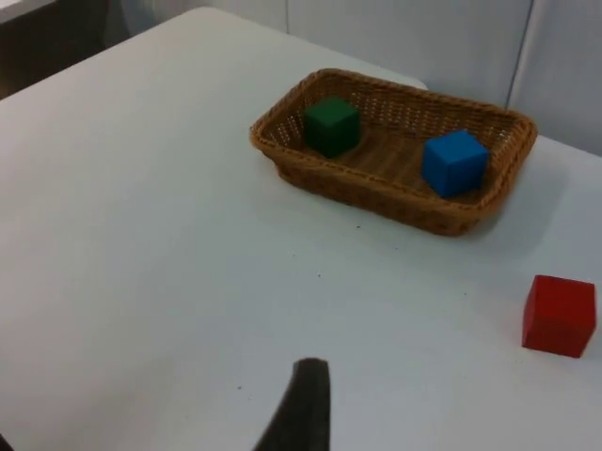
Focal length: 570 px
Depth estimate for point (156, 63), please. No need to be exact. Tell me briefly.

Point (156, 63) lies at roughly 93 centimeters from the camera.

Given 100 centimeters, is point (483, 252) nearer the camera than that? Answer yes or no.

yes

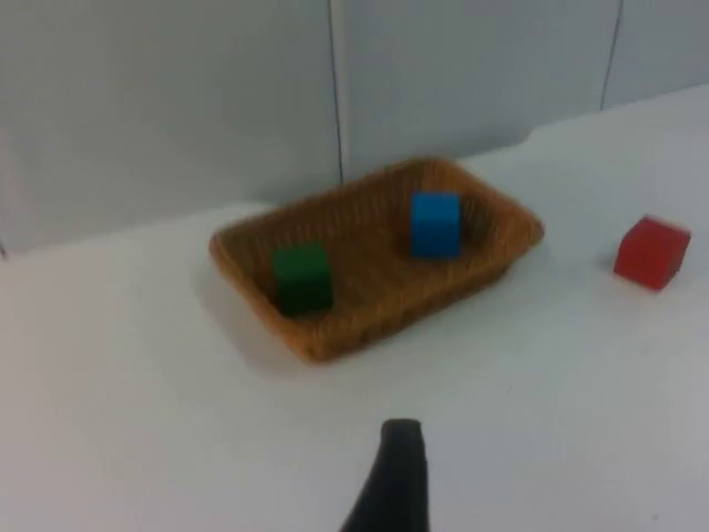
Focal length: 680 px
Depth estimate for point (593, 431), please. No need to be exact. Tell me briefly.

Point (593, 431) lies at roughly 55 centimeters from the camera.

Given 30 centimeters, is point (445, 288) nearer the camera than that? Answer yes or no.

no

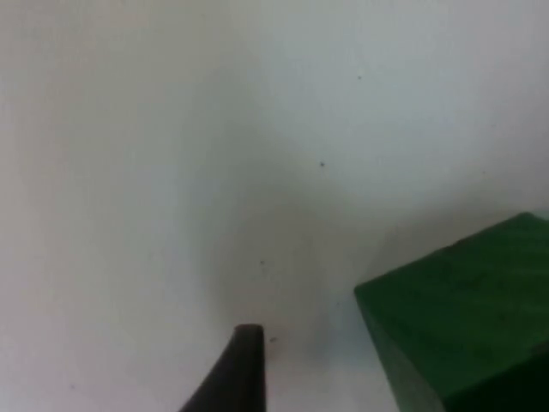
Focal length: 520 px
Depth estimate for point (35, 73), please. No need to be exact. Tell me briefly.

Point (35, 73) lies at roughly 11 centimeters from the camera.

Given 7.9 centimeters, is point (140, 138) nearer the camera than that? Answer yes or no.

no

